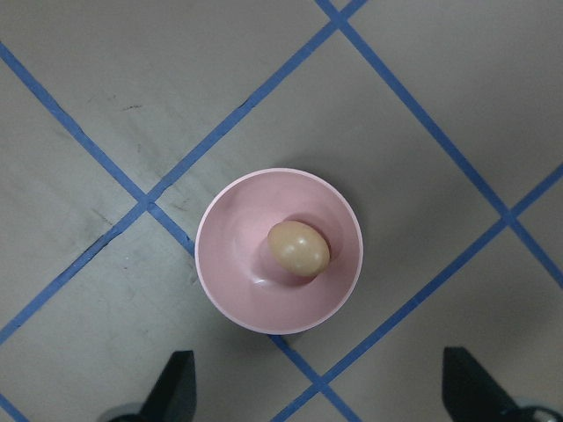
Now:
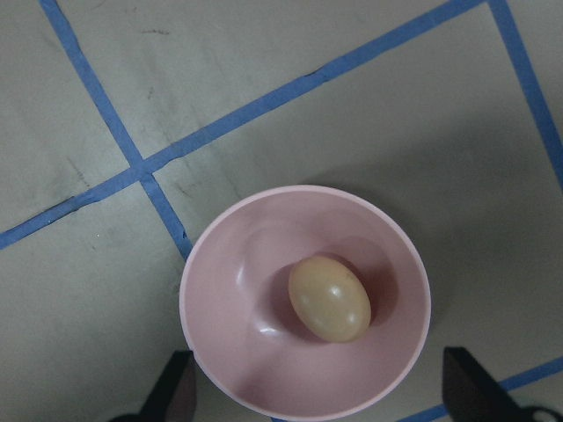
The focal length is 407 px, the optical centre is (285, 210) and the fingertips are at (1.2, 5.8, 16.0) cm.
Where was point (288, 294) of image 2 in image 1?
[272, 255]
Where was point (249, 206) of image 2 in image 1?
[225, 197]
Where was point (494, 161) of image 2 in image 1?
[377, 125]
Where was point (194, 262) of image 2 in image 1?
[199, 249]
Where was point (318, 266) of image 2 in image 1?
[285, 227]
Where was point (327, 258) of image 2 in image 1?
[290, 221]
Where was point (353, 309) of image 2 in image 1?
[316, 250]
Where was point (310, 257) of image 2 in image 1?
[278, 223]
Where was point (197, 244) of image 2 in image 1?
[197, 236]
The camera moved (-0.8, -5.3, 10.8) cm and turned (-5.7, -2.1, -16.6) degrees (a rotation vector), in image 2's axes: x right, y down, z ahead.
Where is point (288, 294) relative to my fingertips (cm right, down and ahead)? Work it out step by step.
Same point in image 1: (272, 255)
Lens distortion: small
Without the rotation = (272, 255) rotated by (5.7, 2.1, 16.6) degrees = (280, 211)
Shift in y = 211 − 294 = -83 px
Pixels from centre = 211 − 210 = 1 px
Depth = (focal length × move down − pixels from centre × move ahead) / shift = (407 × (-5.3) − 1 × 10.8) / (-83) = (-2157.1 − 10.8) / (-83) = -2167.9 / (-83) = 26.1 cm
Right of the camera = (x − centre x) × depth / focal length = (288 − 285) × 26.1 / 407 = 0.2 cm
Down from the camera = (y − centre y) × depth / focal length = (294 − 210) × 26.1 / 407 = 5.4 cm
Offset = (right, down, depth) − fingertips = (0.2, 5.4, 26.1) − (1.2, 5.8, 16.0) = (-1.0, -0.4, 10.1) cm
If I closed now, would that point be between the fingertips? no
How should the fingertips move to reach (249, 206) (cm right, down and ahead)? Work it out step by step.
Same point in image 1: (225, 197)
Lens distortion: small
Without the rotation = (225, 197) rotated by (5.7, 2.1, 16.6) degrees = (252, 142)
Shift in y = 142 − 206 = -64 px
Pixels from centre = 142 − 210 = -68 px
Depth = (focal length × move down − pixels from centre × move ahead) / shift = (407 × (-5.3) − (-68) × 10.8) / (-64) = (-2157.1 − (-734.4)) / (-64) = -1422.7 / (-64) = 22.2 cm
Right of the camera = (x − centre x) × depth / focal length = (249 − 285) × 22.2 / 407 = -2.0 cm
Down from the camera = (y − centre y) × depth / focal length = (206 − 210) × 22.2 / 407 = -0.2 cm
Offset = (right, down, depth) − fingertips = (-2.0, -0.2, 22.2) − (1.2, 5.8, 16.0) = (-3.2, -6.0, 6.2) cm
If I closed now, would that point be between the fingertips? no
